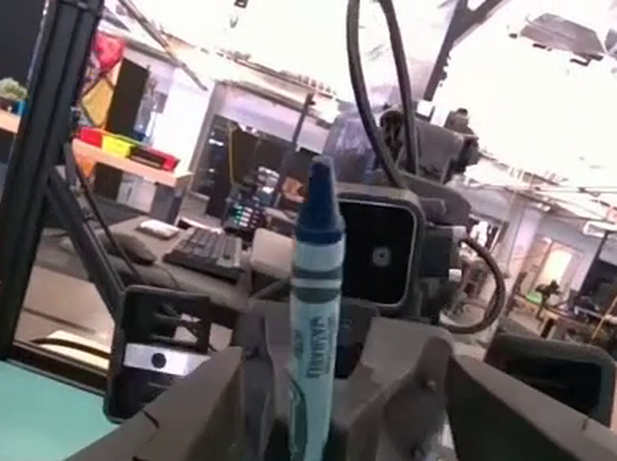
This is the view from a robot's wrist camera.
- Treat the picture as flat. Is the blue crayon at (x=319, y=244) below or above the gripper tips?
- Above.
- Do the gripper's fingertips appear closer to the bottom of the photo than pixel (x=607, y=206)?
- Yep.
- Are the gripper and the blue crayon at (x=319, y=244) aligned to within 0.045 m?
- Yep.
